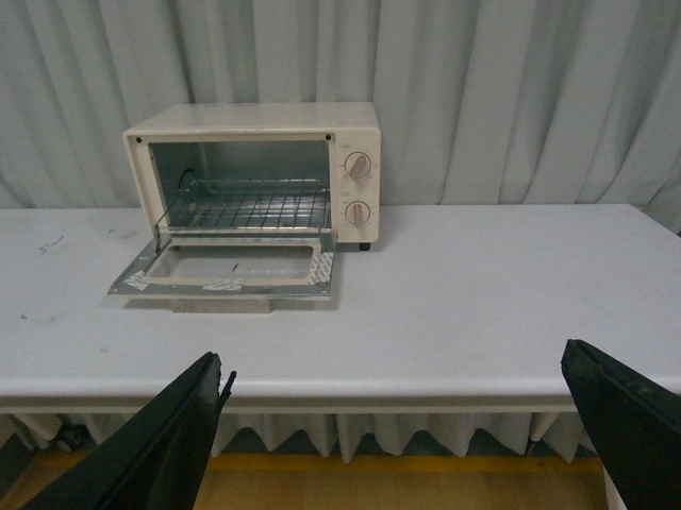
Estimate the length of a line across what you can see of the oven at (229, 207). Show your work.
True size ≈ 36.1 cm
Endpoints: (143, 207), (378, 207)
Size in pixels = 378 − 143 = 235 px
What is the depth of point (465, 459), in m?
1.080
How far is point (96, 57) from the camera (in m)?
0.673
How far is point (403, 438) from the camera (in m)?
1.000
